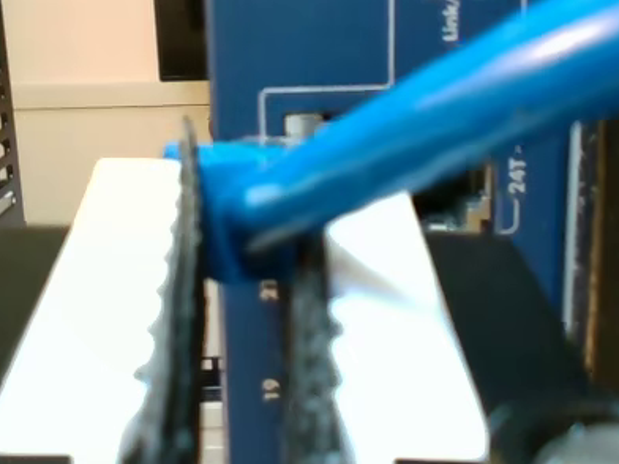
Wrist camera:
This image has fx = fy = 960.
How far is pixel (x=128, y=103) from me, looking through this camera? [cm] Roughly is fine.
232 cm
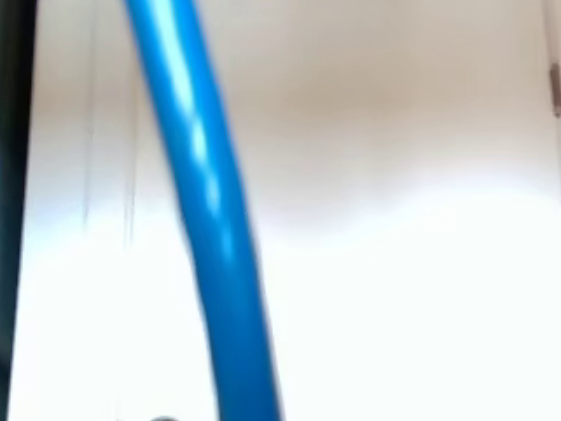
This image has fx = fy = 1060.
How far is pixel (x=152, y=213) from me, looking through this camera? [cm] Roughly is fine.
179 cm
